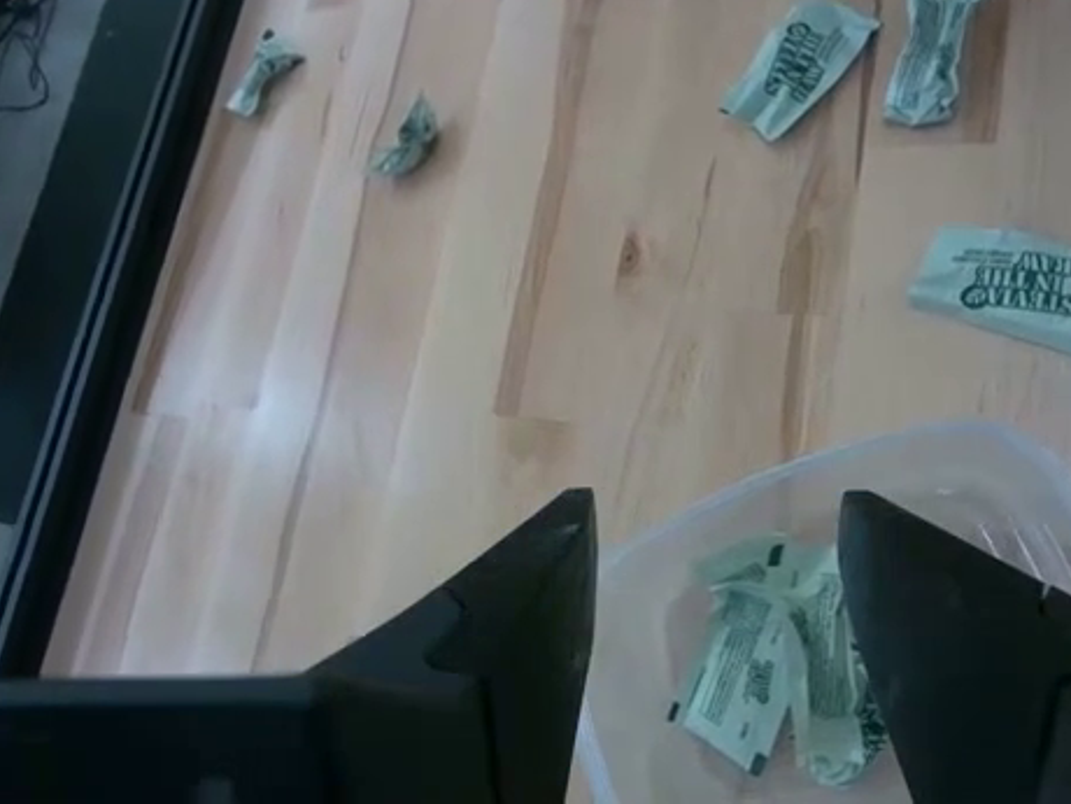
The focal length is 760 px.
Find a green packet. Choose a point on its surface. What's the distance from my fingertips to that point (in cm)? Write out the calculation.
Where the fingertips would meet: pixel (721, 524), depth ≈ 11.0 cm
Green packet: pixel (813, 45), depth ≈ 27.7 cm
Ahead = object depth − fingertip depth = 27.7 − 11.0 = 16.7 cm
Right of the fingertips ≈ 5.0 cm
Down from the fingertips ≈ -14.7 cm
Total distance = √(ahead² + right² + down²) = √(16.7² + 5.0² + (-14.7)²) = 22.8 cm
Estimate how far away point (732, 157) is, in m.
0.285
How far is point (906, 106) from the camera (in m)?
0.259
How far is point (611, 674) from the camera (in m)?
0.257
